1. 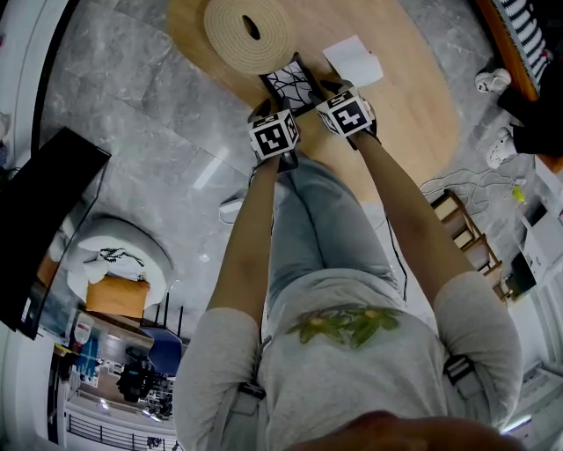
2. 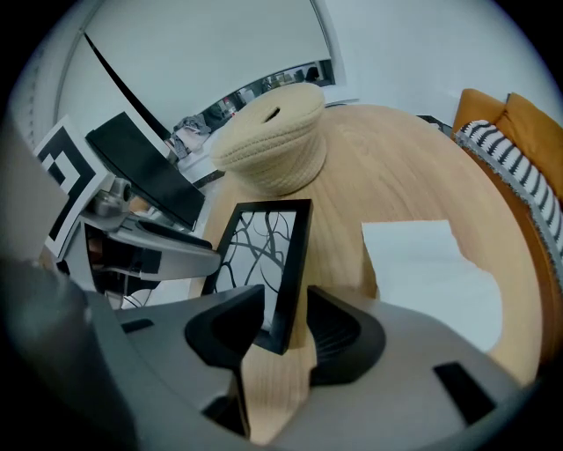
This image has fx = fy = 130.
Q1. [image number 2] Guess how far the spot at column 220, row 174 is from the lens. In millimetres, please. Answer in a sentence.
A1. Seen from the camera, the spot at column 220, row 174 lies at a depth of 1218mm.

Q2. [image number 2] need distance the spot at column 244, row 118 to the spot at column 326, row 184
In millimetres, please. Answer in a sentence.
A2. The estimated distance from the spot at column 326, row 184 to the spot at column 244, row 118 is 162mm.

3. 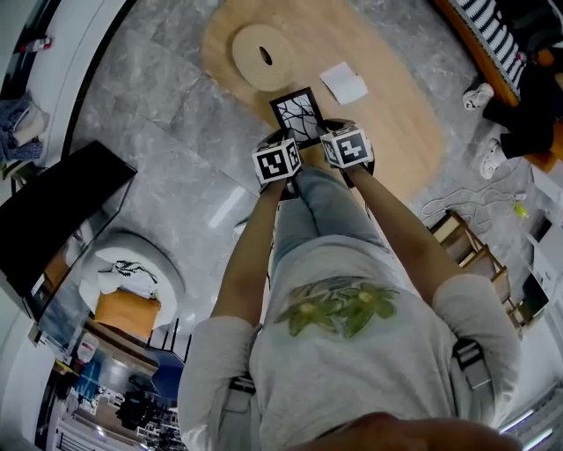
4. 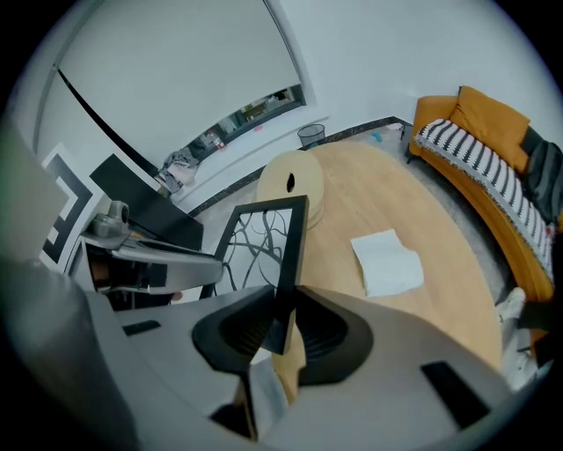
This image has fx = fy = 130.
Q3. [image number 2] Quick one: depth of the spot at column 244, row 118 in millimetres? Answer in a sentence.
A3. Along the camera's viewing axis, the spot at column 244, row 118 is 169mm out.

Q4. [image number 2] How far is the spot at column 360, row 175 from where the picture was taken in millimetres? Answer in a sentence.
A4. From where the picture was taken, the spot at column 360, row 175 is about 151mm away.

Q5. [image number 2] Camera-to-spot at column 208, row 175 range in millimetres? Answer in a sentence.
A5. The spot at column 208, row 175 appears at a camera distance of 1198mm.

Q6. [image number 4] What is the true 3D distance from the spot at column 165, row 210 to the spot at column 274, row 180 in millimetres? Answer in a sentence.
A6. Between the spot at column 165, row 210 and the spot at column 274, row 180, the distance is 1066mm.

